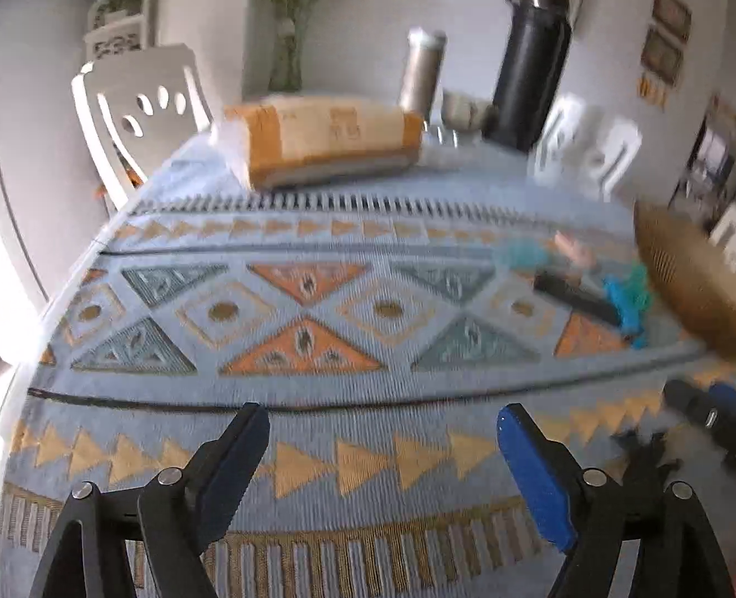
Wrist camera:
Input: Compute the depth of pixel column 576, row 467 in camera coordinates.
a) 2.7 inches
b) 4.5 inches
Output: a
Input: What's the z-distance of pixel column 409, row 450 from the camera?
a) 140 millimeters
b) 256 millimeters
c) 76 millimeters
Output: a
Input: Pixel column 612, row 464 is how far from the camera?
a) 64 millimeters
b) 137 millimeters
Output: b
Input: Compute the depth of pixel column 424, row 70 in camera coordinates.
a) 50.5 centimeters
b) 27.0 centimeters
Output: a
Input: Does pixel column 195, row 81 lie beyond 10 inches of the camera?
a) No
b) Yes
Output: b
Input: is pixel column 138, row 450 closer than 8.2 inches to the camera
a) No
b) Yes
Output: b
